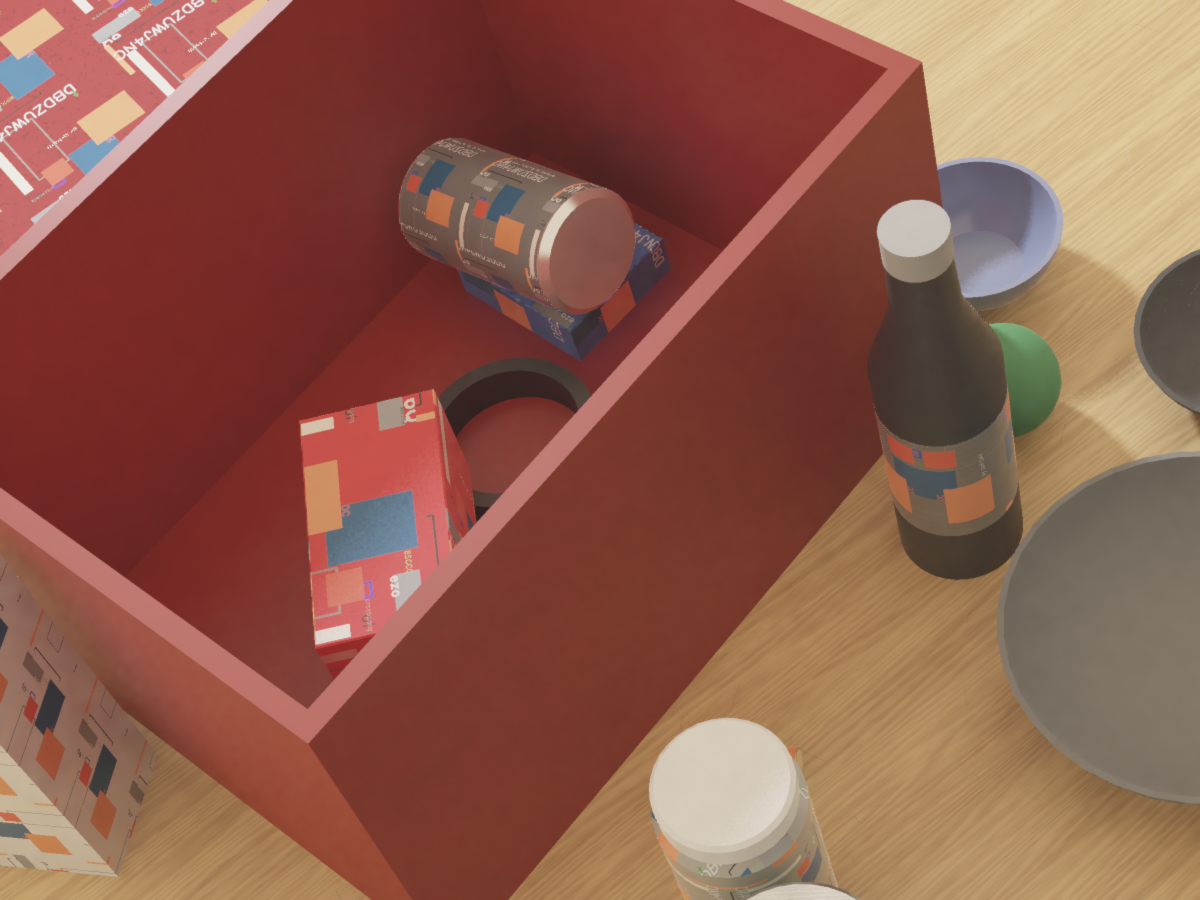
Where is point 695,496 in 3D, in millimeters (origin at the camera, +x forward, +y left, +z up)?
(1061, -43, -21)

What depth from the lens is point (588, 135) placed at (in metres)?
1.291

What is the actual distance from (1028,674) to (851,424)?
0.509 feet

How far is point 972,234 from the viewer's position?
49.42 inches

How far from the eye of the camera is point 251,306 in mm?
1226

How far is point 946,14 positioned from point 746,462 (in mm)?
391

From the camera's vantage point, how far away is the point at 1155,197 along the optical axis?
4.098 feet

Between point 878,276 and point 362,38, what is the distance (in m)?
0.295

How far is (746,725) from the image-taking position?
0.963m

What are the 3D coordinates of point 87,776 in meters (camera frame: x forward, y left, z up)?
(1.114, 0.240, -0.153)

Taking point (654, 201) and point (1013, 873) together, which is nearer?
point (1013, 873)

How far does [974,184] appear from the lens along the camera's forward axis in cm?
124.8

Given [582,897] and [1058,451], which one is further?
[1058,451]

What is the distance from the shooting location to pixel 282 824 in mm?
1125

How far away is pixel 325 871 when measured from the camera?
3.700 ft

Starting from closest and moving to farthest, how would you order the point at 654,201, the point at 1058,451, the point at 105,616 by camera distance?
the point at 105,616 < the point at 1058,451 < the point at 654,201

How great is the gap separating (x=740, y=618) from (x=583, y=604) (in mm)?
148
